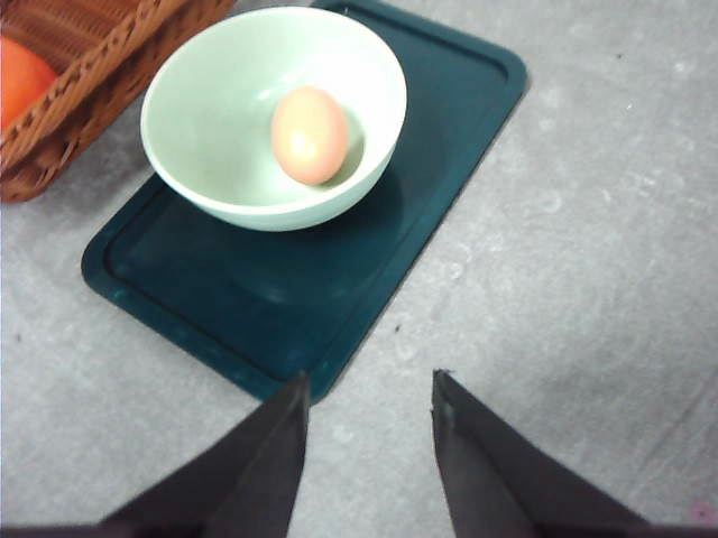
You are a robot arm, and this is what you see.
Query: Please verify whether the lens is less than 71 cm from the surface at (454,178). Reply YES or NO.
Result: YES
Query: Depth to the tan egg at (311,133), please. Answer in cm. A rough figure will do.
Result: 28
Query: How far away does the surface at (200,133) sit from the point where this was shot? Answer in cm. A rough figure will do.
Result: 29
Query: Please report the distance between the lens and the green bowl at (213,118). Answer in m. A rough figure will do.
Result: 0.30
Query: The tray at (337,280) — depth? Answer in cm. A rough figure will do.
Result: 28
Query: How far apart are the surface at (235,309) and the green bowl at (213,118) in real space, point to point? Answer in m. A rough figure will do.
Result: 0.11
